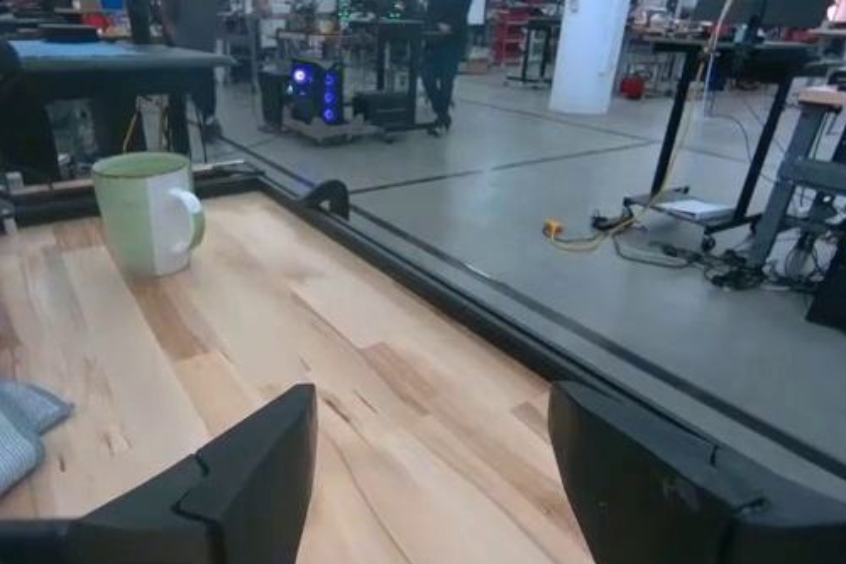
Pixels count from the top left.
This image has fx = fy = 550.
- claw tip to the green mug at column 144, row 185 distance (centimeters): 45.0
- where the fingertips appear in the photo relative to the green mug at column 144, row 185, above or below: below
